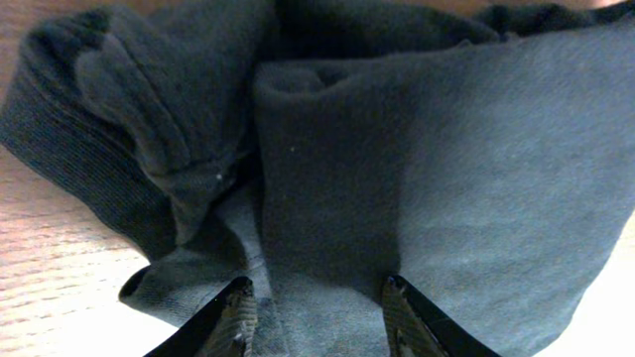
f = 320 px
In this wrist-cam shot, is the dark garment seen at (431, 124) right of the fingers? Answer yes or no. yes
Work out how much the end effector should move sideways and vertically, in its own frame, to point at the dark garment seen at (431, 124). right 3.0 centimetres / up 4.8 centimetres
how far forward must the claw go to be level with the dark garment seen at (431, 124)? 1.1 centimetres
